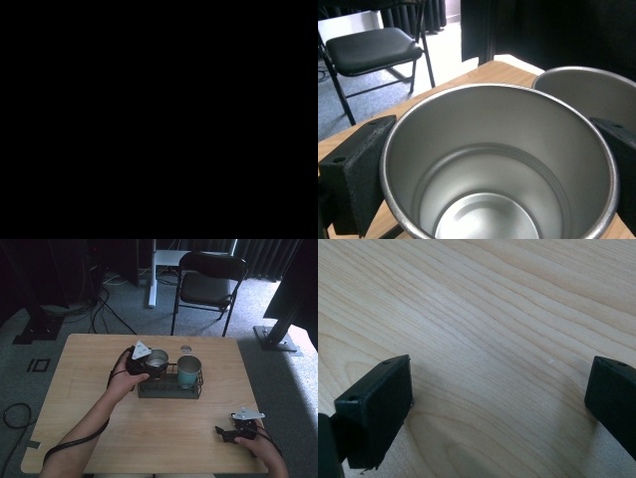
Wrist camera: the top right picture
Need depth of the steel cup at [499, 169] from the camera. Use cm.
11 centimetres
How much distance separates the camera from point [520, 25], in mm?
1320 millimetres
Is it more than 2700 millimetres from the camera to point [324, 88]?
no
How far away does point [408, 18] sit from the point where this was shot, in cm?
198 centimetres
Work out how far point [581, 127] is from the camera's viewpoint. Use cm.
8 centimetres
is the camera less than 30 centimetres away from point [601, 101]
yes
